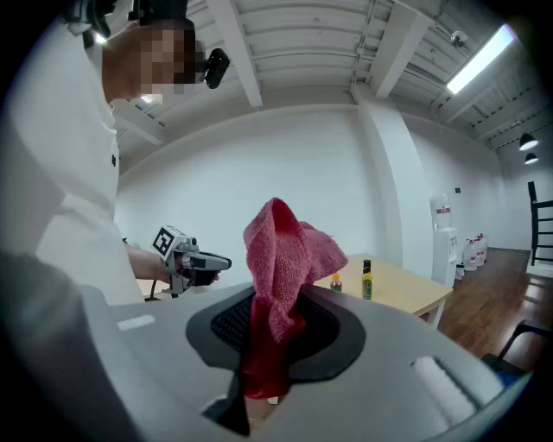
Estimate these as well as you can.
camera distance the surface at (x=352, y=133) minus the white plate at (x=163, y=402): not in view
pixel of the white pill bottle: white pill bottle not found
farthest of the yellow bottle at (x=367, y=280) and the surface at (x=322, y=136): the surface at (x=322, y=136)
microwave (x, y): not in this picture
